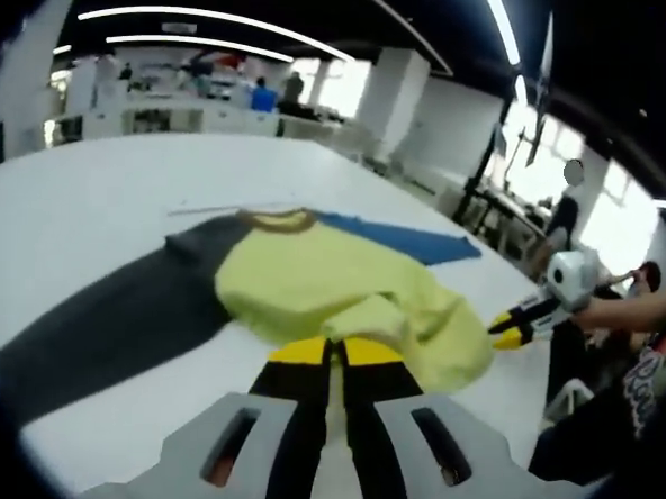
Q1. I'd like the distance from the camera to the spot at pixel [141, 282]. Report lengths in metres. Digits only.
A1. 0.190

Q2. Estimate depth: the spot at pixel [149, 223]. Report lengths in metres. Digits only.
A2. 0.264

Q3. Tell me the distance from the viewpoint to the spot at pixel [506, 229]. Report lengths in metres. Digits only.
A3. 1.765

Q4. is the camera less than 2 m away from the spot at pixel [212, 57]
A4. No.

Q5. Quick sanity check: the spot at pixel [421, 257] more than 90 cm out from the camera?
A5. No.

